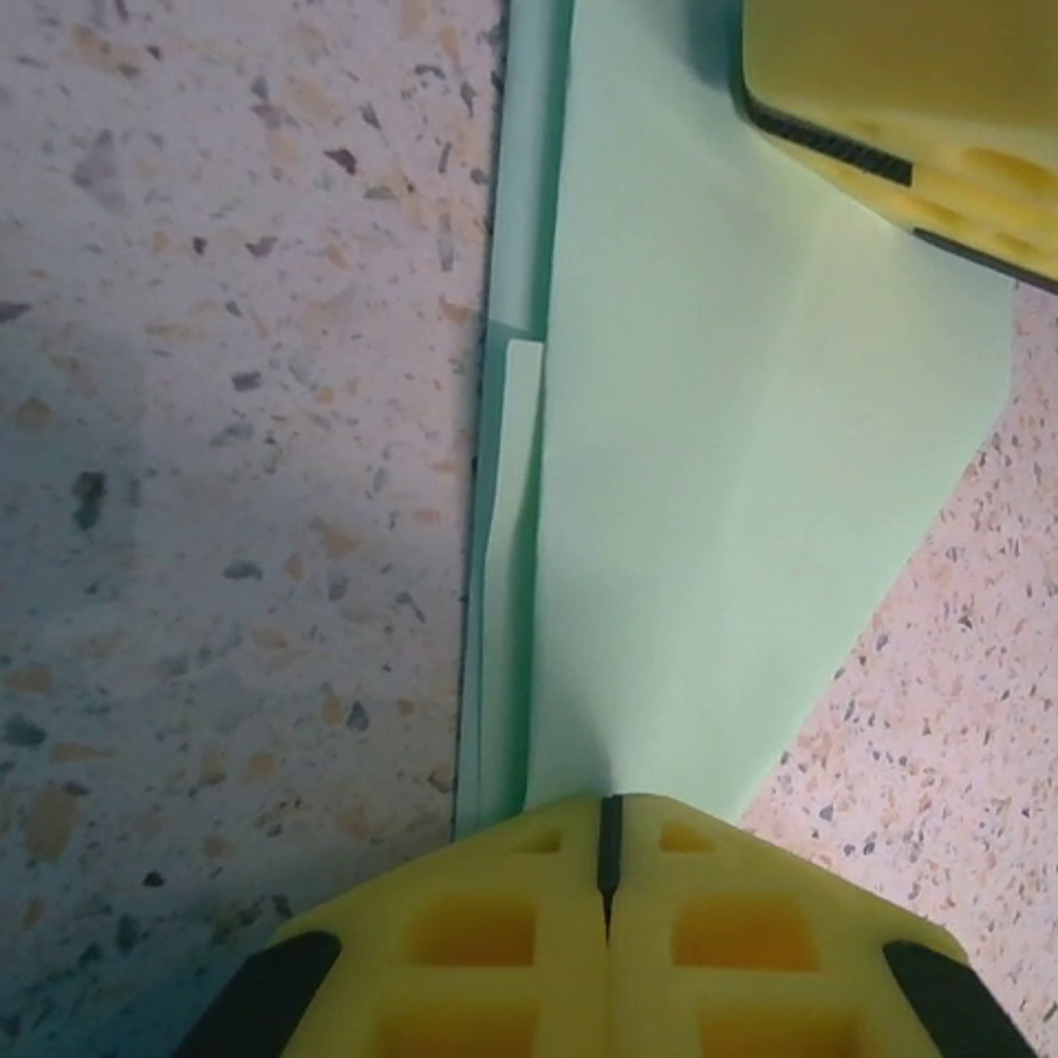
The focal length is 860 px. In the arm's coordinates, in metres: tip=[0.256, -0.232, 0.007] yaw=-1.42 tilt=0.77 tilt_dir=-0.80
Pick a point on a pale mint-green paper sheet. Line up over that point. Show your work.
Pale mint-green paper sheet: pixel (776, 375)
Going straight down, the gripper lands at: (589, 832)
Offset right in the image: about 0.028 m
Offset up in the image: about 0.052 m
Image right, in the arm's axes = (cos(yaw), sin(yaw)) = (cos(-1.42), sin(-1.42)) = (0.150, -0.989)
Image up, in the arm's axes = (-sin(yaw), cos(yaw)) = (0.989, 0.150)
Move = offset right * image right + offset up * image up = 0.028 * (0.150, -0.989) + 0.052 * (0.989, 0.150) = (0.056, -0.020) m
New position = tip + move = (0.256, -0.232) + (0.056, -0.020) = (0.312, -0.252) m
Length of the move = sqrt(0.056^2 + (-0.020)^2) = 0.059 m
Lined up before the move (within 0.02 m)? 0.059 >= 0.02, so no
